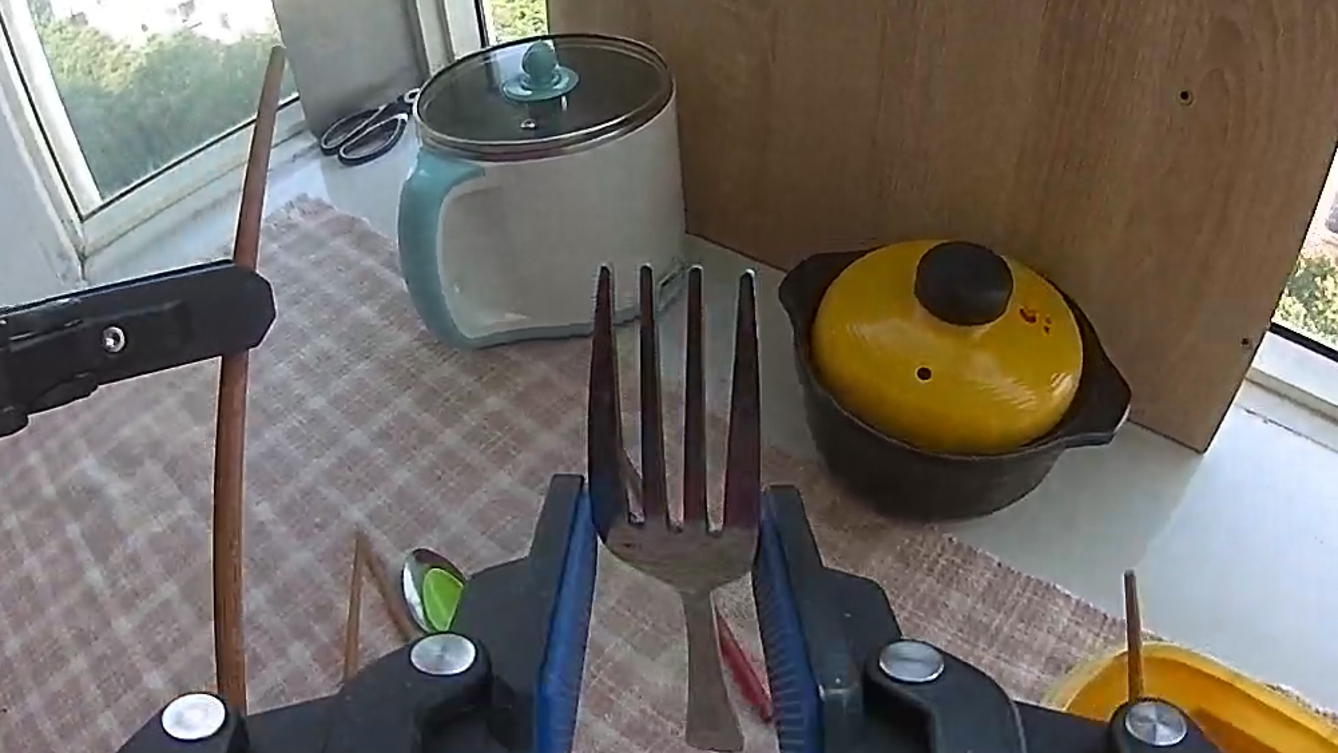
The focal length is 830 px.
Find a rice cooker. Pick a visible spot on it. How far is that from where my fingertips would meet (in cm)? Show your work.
Where the fingertips would meet: at (669, 513), depth ~ 12.9 cm
Rice cooker: at (547, 145), depth ~ 45.9 cm
Ahead = object depth - fingertip depth = 45.9 - 12.9 = 33.0 cm
Right of the fingertips ~ -6.6 cm
Down from the fingertips ~ -11.6 cm
Total distance = sqrt(ahead**2 + right**2 + down**2) = sqrt(33.0**2 + (-6.6)**2 + (-11.6)**2) = 35.6 cm
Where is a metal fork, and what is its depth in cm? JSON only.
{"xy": [681, 549], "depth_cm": 11.7}
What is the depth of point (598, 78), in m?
0.52
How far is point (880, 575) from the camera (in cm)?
39.2
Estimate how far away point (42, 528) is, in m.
0.43
